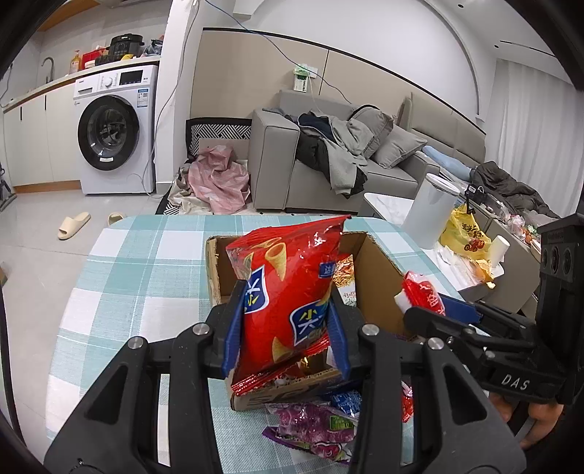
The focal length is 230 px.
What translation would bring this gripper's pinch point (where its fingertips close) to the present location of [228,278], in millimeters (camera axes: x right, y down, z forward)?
(-79, 33, 167)

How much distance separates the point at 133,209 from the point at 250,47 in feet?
5.880

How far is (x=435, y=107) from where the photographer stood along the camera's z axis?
2.120 metres

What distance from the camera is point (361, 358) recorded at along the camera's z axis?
0.066 meters

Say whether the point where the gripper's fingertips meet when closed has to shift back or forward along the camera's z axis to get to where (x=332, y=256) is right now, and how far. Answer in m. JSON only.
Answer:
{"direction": "back", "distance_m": 0.031}

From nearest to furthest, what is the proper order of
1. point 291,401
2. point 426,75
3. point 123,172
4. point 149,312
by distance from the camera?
point 291,401 < point 149,312 < point 123,172 < point 426,75

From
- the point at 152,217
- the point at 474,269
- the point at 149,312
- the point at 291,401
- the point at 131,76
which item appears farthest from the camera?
the point at 131,76

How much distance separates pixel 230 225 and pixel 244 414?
390mm

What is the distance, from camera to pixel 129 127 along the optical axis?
1215 mm

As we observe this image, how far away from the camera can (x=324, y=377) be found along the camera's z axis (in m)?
0.147

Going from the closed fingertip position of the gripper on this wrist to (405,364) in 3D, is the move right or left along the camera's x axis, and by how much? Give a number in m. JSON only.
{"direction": "right", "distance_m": 0.043}

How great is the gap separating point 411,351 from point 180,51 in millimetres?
1811

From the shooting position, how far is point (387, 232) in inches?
24.77

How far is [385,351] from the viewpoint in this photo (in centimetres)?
6.3

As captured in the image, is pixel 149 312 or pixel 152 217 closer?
pixel 149 312

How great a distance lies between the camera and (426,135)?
7.429 ft

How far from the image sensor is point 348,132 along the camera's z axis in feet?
5.296

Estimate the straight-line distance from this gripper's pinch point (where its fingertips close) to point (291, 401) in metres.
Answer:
0.140

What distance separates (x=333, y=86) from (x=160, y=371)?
250.8 centimetres

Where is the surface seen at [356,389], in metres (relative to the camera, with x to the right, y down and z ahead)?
(0.089, 0.205, 0.222)

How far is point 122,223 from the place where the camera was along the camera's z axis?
422 mm

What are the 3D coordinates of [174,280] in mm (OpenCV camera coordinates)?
(-189, 88, 340)

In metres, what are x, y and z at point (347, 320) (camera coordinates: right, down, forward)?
(0.025, 0.038, 0.084)

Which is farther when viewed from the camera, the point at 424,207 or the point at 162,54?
the point at 162,54

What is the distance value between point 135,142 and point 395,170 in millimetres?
2146

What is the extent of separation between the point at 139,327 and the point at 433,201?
0.906 m

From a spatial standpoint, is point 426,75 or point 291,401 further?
point 426,75
